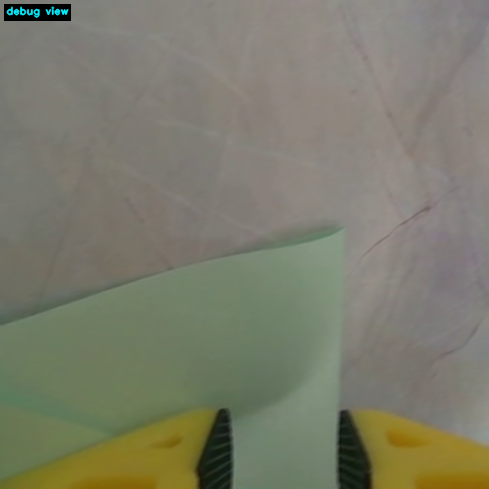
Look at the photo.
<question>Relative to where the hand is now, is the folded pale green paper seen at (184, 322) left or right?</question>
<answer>left</answer>
